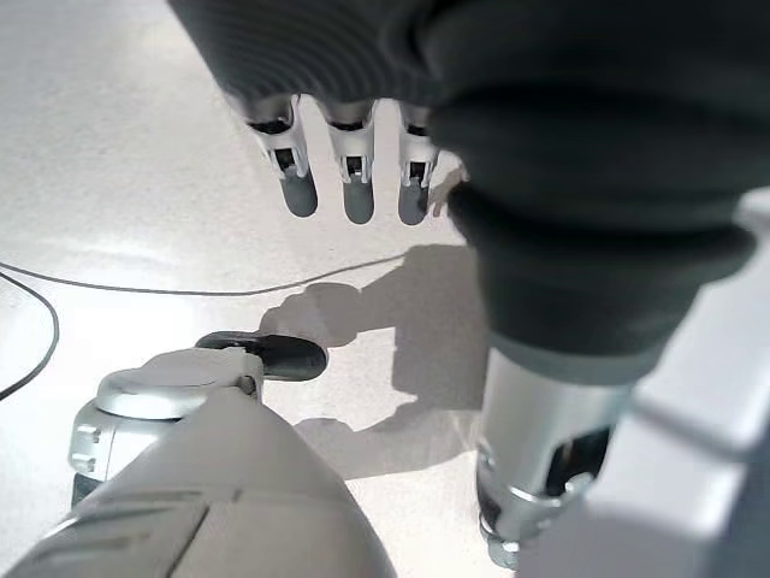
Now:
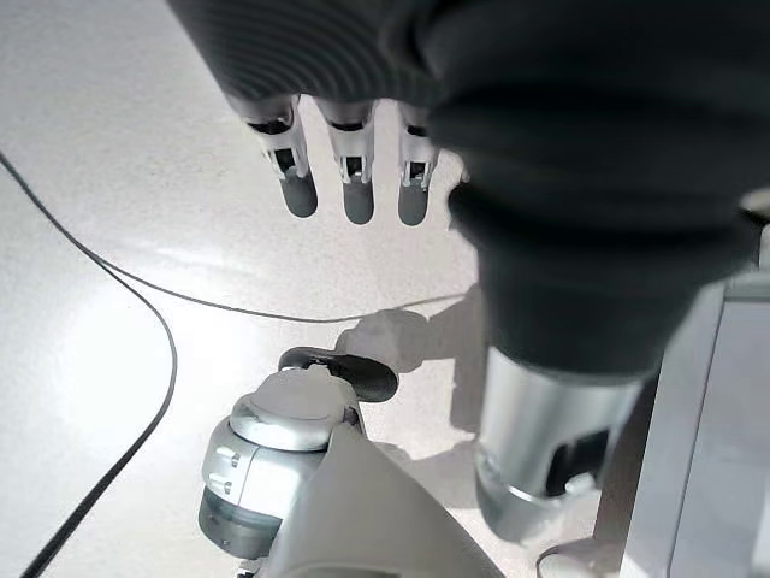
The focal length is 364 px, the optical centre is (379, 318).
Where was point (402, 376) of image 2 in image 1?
[331, 350]
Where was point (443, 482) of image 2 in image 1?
[384, 450]
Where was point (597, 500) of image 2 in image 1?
hidden
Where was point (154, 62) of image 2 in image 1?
[9, 30]
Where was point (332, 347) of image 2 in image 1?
[254, 329]
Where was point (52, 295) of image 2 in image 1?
out of view
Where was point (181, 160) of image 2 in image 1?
[52, 138]
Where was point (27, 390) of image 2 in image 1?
out of view
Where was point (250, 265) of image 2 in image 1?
[149, 249]
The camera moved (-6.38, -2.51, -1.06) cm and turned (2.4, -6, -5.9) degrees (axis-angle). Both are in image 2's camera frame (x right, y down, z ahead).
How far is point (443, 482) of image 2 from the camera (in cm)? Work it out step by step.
Same point in image 1: (384, 450)
Lens distortion: small
Corrected for the turn = (384, 450) rotated by (-2.4, 6, 5.9) degrees = (408, 470)
Shift in x = 408 - 443 = -35 px
Pixels from centre = 408 - 379 = 29 px
Depth = (focal length × move right - pixels from centre × move ahead) / shift = (364 × (-6.38) - 29 × (-1.06)) / (-35) = (-2322.32 - (-30.74)) / (-35) = -2291.58 / (-35) = 65.5 cm
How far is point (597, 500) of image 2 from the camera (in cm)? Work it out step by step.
Same point in image 1: hidden, so can't triangulate
Depth by eye ≈ 67.2 cm
